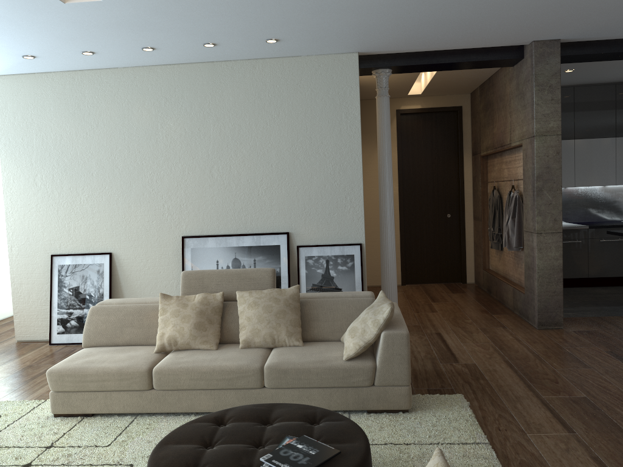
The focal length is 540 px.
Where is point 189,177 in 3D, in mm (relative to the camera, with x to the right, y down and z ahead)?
(-1329, -607, 5880)

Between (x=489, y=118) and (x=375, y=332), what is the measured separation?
4.74 m

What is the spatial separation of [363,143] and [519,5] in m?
4.30

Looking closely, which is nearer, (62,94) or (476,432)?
(476,432)

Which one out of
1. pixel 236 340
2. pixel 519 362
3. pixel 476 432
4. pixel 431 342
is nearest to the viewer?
pixel 476 432

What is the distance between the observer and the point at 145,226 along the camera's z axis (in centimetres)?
596

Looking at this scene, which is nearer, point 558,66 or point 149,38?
point 149,38

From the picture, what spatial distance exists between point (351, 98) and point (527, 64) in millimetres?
1900

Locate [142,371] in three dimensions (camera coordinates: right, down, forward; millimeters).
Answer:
(-1184, 963, 3769)

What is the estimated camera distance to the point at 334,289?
18.9 ft

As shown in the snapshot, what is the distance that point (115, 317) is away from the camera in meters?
4.38

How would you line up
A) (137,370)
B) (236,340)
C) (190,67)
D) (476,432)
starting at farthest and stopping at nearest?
1. (190,67)
2. (236,340)
3. (137,370)
4. (476,432)

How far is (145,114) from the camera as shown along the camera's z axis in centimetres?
586

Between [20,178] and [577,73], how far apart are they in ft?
23.4

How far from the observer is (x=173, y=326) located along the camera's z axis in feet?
13.5

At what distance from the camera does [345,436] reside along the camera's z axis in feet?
8.55

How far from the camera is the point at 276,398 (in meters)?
3.71

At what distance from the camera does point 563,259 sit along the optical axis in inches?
309

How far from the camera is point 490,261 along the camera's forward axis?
802cm

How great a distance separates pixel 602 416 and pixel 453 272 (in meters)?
5.26

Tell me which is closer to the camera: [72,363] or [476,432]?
[476,432]

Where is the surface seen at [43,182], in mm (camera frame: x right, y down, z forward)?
(-2985, -573, 6009)

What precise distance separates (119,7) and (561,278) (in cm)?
488
